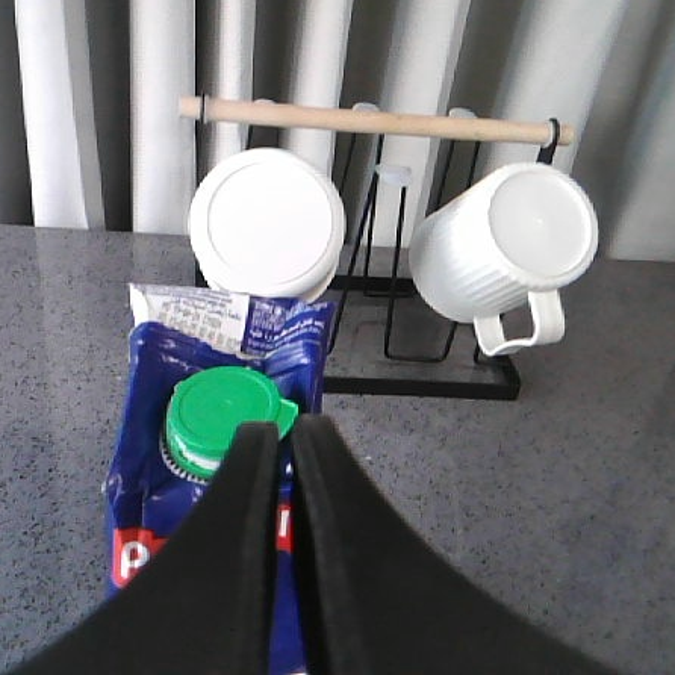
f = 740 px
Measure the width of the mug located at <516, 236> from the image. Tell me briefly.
To fit around the mug located at <516, 236>, the fingers should spread 11.2 cm.
